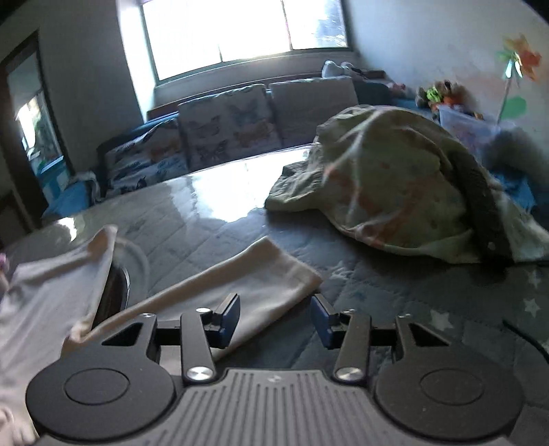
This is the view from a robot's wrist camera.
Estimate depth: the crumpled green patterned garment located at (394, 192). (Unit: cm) 21.4cm
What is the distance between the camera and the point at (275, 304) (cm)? 18.3cm
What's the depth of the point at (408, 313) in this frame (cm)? 16.1cm
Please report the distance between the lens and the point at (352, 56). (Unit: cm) 206.1cm
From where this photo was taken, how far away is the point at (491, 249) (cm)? 16.5cm
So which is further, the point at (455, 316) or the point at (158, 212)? the point at (158, 212)
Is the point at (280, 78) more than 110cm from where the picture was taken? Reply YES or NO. YES
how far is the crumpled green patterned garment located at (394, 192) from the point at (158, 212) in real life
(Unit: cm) 32.6cm
